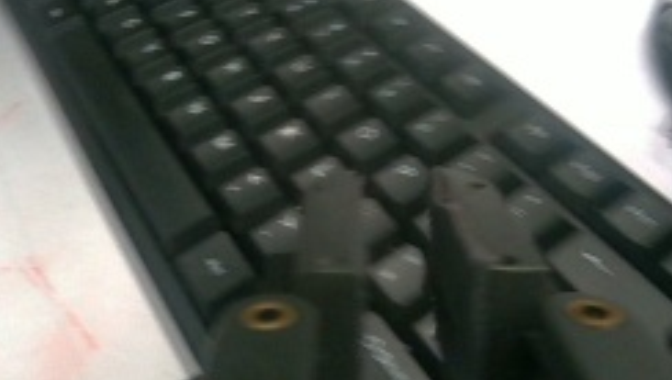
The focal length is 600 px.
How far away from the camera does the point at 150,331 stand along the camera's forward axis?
16.9 cm

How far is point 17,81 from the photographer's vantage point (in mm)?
238

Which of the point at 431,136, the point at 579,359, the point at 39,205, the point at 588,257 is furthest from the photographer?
the point at 39,205

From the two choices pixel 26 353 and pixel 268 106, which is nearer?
pixel 26 353

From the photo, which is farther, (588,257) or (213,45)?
(213,45)

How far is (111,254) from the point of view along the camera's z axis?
0.608ft

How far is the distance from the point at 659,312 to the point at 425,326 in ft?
0.182

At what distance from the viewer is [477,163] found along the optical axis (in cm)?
17.1

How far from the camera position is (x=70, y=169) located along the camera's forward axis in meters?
0.208

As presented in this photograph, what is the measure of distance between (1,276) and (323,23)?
0.135 metres

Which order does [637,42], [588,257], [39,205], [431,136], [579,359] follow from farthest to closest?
[637,42] → [39,205] → [431,136] → [588,257] → [579,359]

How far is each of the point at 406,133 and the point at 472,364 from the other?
4.35 inches

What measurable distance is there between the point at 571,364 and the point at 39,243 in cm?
17.3

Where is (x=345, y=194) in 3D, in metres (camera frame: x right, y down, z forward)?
(0.002, 0.001, 0.097)

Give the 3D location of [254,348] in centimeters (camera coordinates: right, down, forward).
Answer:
(-0.9, 1.7, 6.5)

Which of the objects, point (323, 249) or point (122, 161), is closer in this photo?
point (323, 249)

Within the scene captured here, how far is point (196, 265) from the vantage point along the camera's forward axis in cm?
15.9

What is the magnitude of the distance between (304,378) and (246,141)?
5.32 inches

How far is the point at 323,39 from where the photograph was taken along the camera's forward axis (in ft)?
0.687

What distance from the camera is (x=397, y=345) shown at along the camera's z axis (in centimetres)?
14.1

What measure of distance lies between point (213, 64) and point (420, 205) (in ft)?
0.298

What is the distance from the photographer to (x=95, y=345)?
0.167m

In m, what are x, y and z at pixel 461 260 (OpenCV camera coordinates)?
(0.017, 0.010, 0.081)
